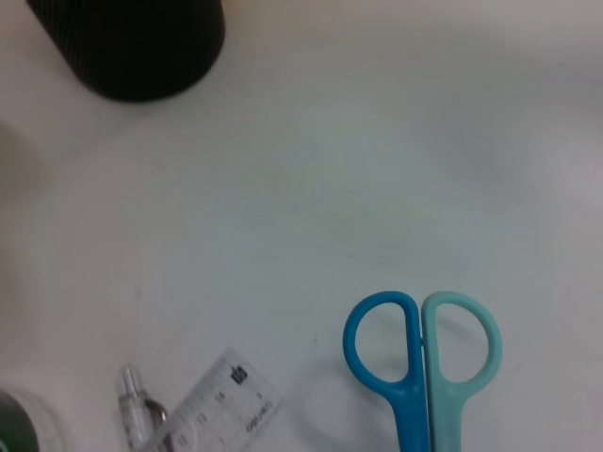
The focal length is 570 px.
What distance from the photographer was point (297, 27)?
277mm

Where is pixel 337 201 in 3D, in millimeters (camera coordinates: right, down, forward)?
(18, -12, 249)

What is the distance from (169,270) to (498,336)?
0.445 ft

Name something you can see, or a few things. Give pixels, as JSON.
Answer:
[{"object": "clear ruler", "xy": [222, 410]}]

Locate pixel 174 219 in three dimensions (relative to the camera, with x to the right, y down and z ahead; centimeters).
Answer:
(-5.2, -0.4, 25.0)

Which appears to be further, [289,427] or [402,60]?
[402,60]

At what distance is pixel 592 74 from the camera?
262 mm

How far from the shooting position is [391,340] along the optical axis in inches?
9.01

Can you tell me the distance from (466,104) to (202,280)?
141mm

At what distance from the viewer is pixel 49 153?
263 millimetres

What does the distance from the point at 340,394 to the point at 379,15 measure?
17.6 centimetres

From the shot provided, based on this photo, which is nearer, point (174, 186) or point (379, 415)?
point (379, 415)

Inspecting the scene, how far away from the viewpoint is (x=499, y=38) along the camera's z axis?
10.63 inches

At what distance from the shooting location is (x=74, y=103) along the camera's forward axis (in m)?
0.270

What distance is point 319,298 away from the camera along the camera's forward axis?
23.6 cm

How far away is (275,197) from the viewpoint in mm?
251

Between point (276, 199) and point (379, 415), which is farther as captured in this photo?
point (276, 199)

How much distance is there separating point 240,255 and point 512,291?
0.112 meters
